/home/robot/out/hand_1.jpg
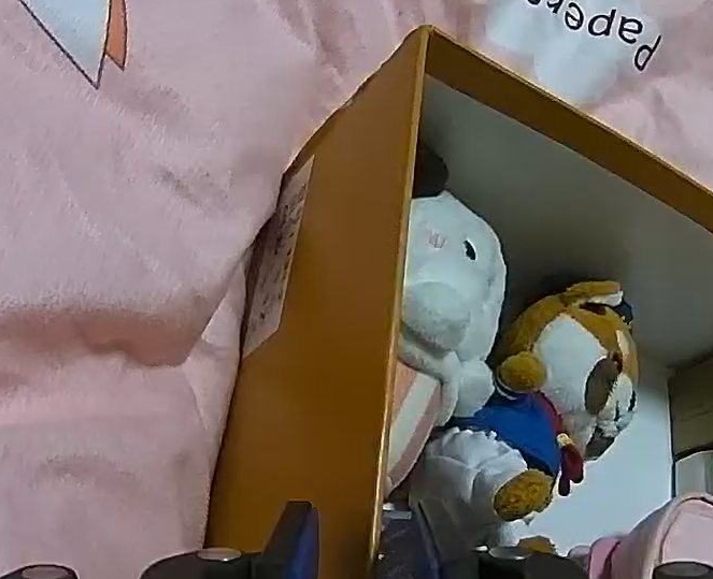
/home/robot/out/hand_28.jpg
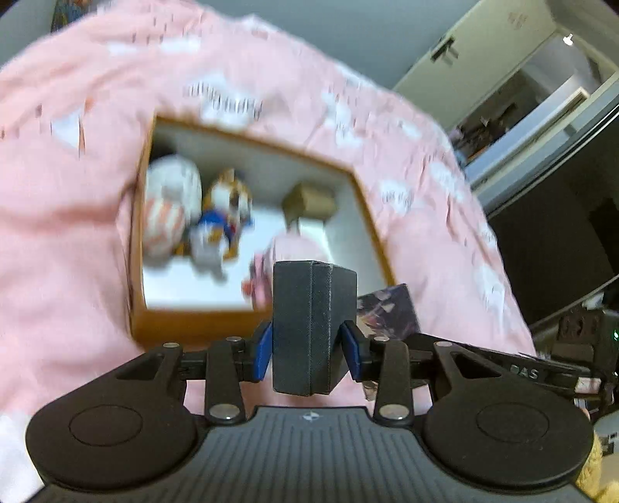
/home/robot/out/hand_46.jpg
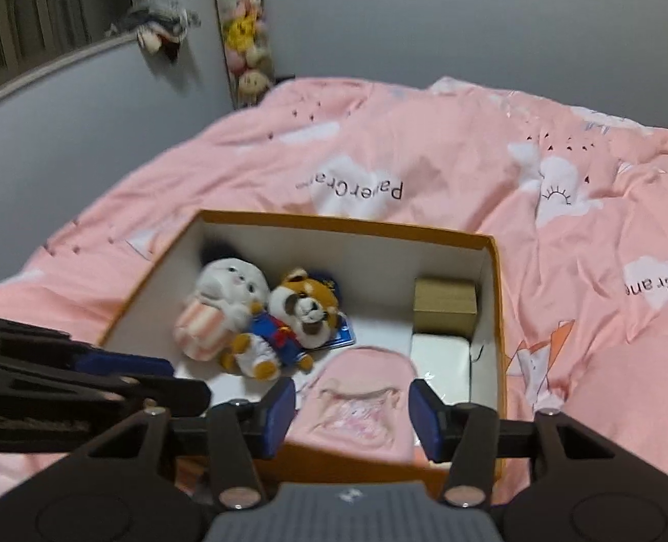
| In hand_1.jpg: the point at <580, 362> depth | 289 mm |
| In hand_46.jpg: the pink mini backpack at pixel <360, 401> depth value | 276 mm |
